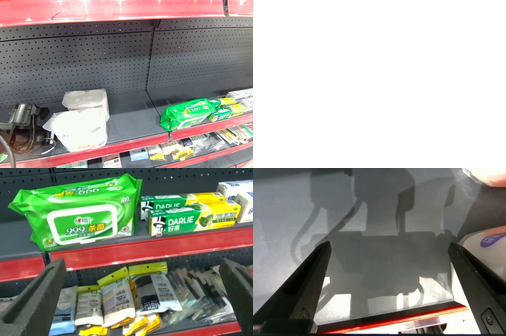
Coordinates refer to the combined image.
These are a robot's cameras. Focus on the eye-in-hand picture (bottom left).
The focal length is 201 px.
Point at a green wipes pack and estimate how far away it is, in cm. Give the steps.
Location: (81, 208)
Endpoints: (28, 221), (136, 204)
Apparent span = √((136 − 28)² + (221 − 204)²) = 109 px
Real span ≈ 19.0 cm
Distance from the camera = focal length × real span ÷ apparent span = 201 × 19.0 ÷ 109 = 35.0 cm
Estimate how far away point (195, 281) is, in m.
1.045
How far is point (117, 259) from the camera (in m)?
0.434
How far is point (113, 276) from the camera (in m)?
0.906
